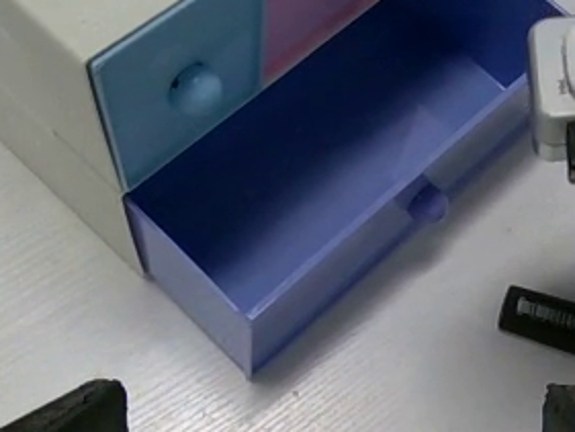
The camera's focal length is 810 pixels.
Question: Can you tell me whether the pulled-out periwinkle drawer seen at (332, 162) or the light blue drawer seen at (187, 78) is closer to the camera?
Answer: The light blue drawer.

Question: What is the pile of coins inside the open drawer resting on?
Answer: There are no coins in the open drawer; it looks empty.

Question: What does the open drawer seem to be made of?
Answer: It seems to be made of plastic.

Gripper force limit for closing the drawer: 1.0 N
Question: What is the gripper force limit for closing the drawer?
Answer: 1.0 N

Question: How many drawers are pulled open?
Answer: One.

